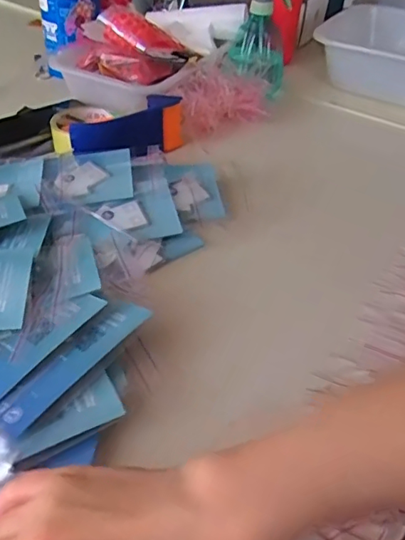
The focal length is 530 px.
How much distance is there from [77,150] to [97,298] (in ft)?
0.785

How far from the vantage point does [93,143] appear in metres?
0.581

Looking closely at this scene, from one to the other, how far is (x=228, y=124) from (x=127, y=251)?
0.298m

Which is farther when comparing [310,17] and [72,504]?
[310,17]

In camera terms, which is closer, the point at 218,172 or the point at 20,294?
the point at 20,294

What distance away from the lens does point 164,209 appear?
0.531 m

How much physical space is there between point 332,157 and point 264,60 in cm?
16.9

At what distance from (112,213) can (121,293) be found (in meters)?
0.125

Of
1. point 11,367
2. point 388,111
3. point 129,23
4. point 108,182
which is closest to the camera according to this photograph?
point 11,367

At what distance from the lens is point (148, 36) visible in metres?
0.704

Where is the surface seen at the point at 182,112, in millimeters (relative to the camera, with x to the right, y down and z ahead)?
(-25, -196, 647)

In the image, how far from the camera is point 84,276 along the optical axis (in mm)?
427

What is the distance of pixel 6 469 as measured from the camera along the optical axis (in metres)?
0.309

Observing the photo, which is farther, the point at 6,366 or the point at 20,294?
the point at 20,294

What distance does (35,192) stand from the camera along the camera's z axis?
52.8 cm

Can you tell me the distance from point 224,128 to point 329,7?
1.554 ft

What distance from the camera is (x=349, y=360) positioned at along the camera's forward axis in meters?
0.425

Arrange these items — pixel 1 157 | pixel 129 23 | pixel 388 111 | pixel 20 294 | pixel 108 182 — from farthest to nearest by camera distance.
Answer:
pixel 388 111 > pixel 129 23 > pixel 1 157 > pixel 108 182 > pixel 20 294

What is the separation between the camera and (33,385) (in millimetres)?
355

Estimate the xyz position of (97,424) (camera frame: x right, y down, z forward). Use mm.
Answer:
(-69, 99, 341)

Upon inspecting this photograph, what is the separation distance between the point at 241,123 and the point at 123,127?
0.186 meters

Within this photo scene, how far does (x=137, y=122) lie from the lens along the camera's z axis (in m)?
0.593

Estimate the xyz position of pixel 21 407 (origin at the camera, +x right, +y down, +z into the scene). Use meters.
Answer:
(-0.118, 0.089, 0.341)
